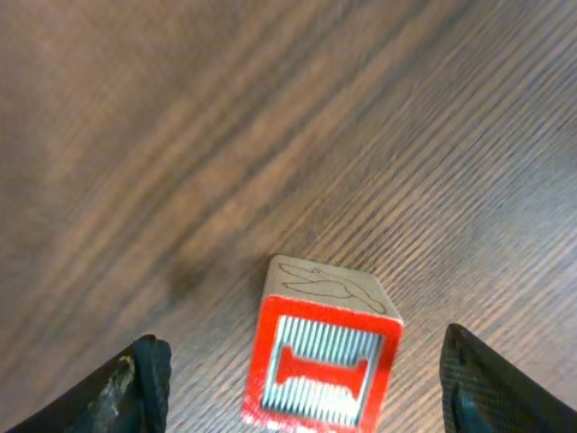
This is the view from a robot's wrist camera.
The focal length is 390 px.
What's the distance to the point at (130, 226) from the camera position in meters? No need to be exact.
Around 0.11 m.
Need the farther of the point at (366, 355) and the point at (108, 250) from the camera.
The point at (108, 250).
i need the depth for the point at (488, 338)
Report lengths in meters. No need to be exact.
Around 0.11 m.
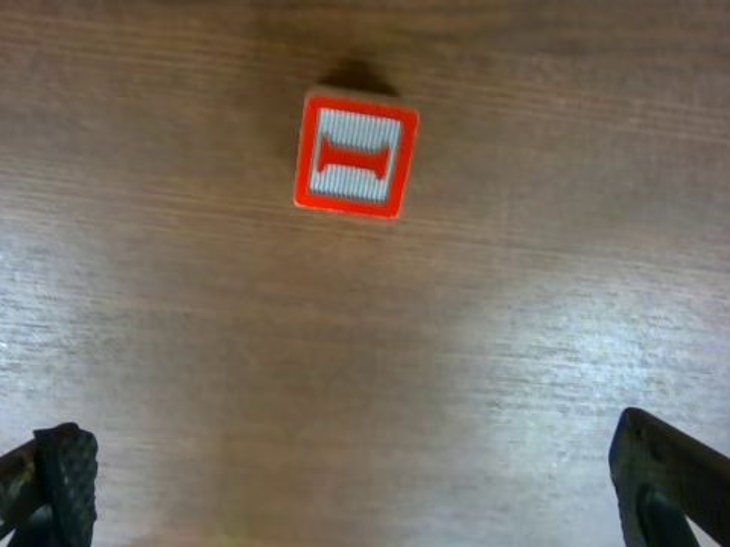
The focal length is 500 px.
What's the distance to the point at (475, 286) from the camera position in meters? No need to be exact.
Around 0.18 m.
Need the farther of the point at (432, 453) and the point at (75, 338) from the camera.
The point at (432, 453).
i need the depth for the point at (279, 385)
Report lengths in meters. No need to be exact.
Around 0.20 m.
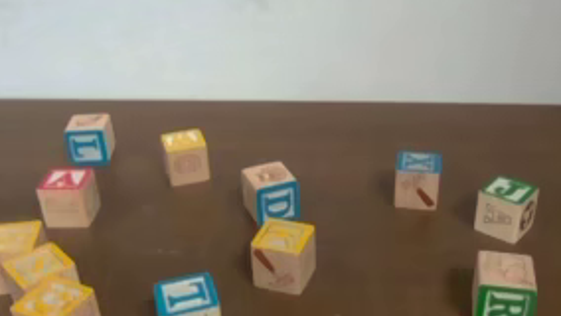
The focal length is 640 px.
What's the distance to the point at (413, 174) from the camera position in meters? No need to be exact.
Around 0.44 m.
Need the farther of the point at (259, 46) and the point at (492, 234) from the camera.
The point at (259, 46).
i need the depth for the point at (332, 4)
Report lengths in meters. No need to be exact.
Around 0.59 m.
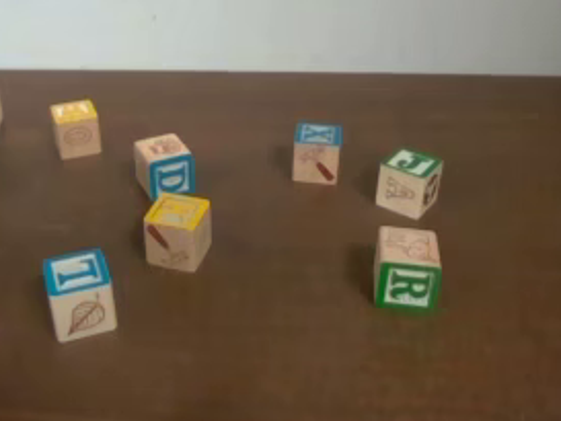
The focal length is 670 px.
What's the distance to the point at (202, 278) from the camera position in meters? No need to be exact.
Around 0.38 m.
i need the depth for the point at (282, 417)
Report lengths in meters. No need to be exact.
Around 0.30 m.
